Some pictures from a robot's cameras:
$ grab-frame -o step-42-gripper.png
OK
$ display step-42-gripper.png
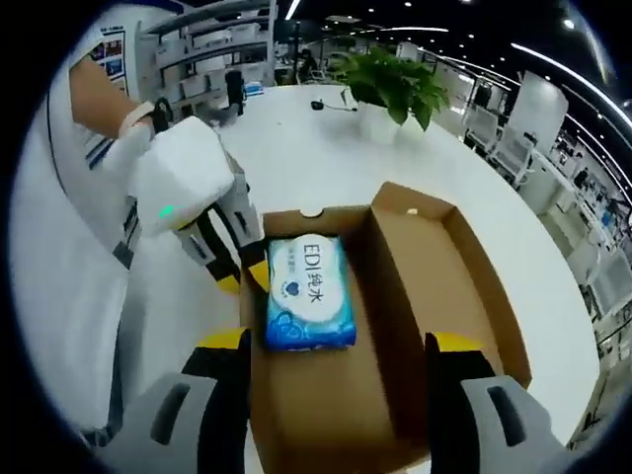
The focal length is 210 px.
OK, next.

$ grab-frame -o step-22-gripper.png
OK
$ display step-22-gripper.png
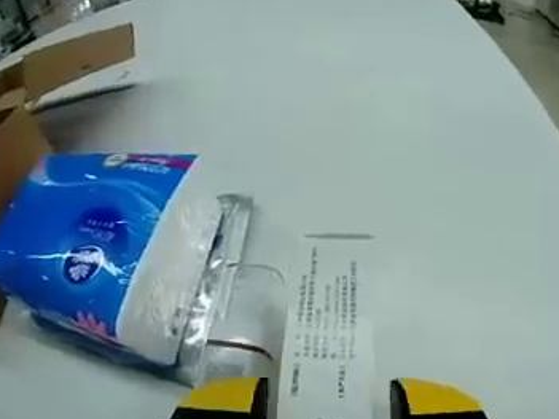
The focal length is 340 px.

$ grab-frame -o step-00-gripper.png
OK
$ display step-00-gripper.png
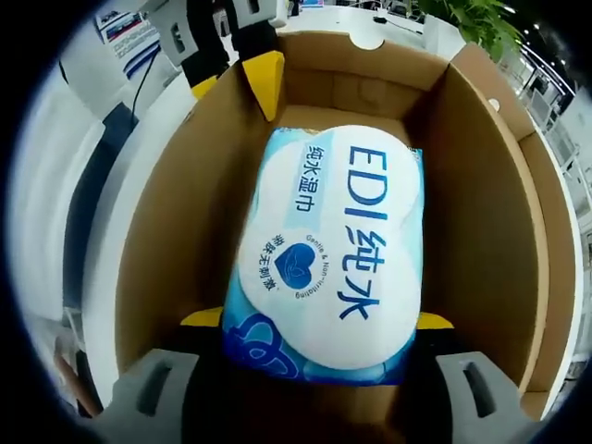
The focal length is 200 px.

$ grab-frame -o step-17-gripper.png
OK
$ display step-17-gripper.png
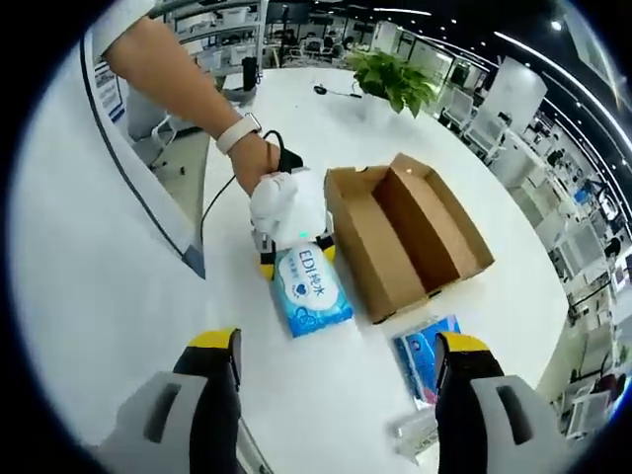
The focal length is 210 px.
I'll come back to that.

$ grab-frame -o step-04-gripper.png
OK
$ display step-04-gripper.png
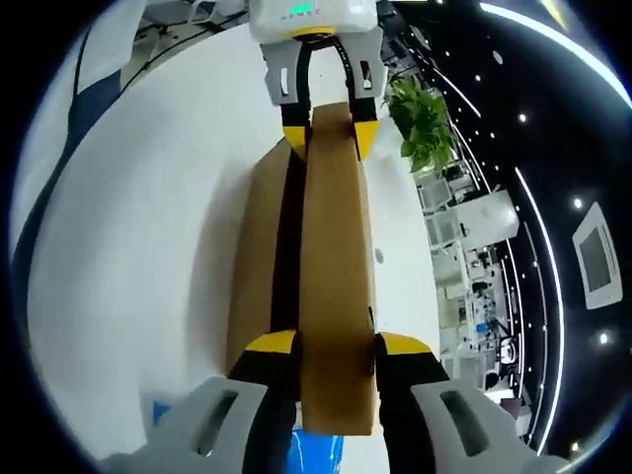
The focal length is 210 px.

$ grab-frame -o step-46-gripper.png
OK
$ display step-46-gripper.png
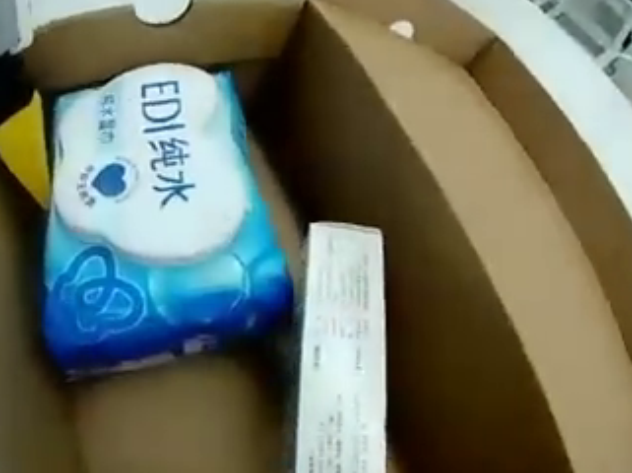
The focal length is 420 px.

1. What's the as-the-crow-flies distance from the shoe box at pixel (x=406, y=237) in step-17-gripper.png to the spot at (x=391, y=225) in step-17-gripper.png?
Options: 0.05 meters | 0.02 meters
0.05 meters
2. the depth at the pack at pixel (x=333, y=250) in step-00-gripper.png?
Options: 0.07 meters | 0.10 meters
0.07 meters
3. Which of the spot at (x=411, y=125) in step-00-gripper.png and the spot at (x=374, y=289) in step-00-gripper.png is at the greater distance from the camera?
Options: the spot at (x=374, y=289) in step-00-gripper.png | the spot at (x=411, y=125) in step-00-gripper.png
the spot at (x=411, y=125) in step-00-gripper.png
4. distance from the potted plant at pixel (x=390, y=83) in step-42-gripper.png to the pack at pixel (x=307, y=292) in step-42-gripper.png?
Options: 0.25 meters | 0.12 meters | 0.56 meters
0.56 meters
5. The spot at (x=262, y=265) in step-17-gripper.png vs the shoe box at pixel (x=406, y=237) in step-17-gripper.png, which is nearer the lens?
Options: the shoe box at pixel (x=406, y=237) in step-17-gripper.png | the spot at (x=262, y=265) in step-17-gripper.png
the spot at (x=262, y=265) in step-17-gripper.png
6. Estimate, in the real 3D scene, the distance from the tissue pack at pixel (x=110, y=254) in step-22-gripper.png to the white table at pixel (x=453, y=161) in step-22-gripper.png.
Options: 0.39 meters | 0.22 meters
0.22 meters
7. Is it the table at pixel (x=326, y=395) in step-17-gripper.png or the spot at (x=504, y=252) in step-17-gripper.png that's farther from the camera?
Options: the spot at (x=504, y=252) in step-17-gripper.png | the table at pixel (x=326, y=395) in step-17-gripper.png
the spot at (x=504, y=252) in step-17-gripper.png
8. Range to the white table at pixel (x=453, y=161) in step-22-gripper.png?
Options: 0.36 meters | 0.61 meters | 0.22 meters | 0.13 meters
0.22 meters
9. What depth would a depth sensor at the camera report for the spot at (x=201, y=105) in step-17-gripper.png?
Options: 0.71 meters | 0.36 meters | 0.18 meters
0.18 meters
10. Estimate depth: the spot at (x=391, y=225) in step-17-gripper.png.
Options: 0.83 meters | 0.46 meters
0.46 meters
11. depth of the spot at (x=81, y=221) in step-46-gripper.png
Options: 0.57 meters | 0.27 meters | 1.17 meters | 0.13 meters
0.13 meters
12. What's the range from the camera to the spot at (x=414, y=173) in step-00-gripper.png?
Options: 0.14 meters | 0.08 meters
0.08 meters
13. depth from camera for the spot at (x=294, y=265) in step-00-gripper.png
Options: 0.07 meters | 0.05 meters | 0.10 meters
0.07 meters
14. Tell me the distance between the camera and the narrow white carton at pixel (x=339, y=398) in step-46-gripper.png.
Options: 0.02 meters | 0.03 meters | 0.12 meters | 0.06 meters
0.12 meters
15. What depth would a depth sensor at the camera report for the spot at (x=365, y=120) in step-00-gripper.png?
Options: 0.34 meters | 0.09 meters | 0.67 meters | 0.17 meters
0.17 meters
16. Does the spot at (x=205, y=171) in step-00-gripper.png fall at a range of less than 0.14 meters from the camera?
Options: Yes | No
Yes
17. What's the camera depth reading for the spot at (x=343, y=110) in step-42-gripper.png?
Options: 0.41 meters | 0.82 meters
0.82 meters
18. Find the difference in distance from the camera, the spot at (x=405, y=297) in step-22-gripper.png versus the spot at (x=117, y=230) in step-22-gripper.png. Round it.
0.03 meters.
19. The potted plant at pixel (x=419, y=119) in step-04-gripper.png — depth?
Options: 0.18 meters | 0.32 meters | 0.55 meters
0.55 meters
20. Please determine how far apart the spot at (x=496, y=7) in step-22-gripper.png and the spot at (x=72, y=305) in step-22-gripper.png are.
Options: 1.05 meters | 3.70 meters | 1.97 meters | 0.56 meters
3.70 meters
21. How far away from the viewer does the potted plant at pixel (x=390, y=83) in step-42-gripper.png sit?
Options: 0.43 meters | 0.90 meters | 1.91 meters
0.43 meters
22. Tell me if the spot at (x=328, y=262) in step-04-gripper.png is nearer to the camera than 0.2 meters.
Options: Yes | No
Yes
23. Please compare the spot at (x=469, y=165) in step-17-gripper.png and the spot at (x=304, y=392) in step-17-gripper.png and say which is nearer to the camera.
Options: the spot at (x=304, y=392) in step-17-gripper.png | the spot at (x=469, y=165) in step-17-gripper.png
the spot at (x=304, y=392) in step-17-gripper.png
